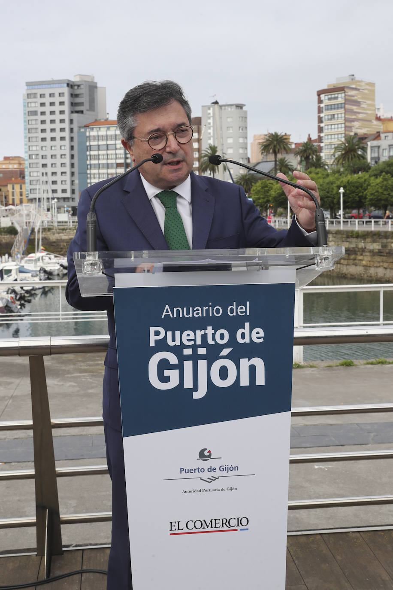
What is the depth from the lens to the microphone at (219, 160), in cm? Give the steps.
Opposite edges: (209, 155), (327, 245)
Real span across the line of sight ≈ 35.9 cm
Span in the image = sqrt((327 - 209)^2 + (245 - 155)^2) = 148 px
Focal length ≈ 600 px
Depth = focal length * real span / span in the image = 600 * 35.9 / 148 = 145.5 cm
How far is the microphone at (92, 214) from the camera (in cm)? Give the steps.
Opposite edges: (158, 153), (86, 251)
Real span across the line of sight ≈ 27.3 cm
Span in the image = sqrt((158 - 86)^2 + (251 - 153)^2) = 122 px
Depth = focal length * real span / span in the image = 600 * 27.3 / 122 = 134.3 cm
